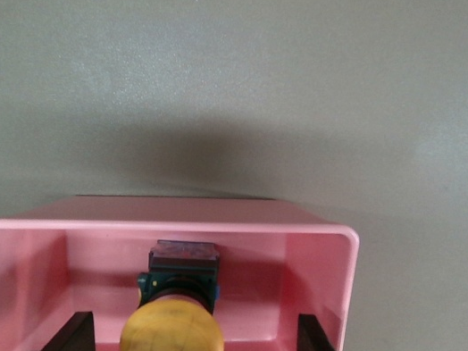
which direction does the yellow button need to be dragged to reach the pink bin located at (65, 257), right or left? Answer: Left
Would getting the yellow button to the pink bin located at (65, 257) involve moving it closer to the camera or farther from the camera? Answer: Farther
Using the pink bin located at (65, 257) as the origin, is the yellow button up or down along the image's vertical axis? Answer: Down
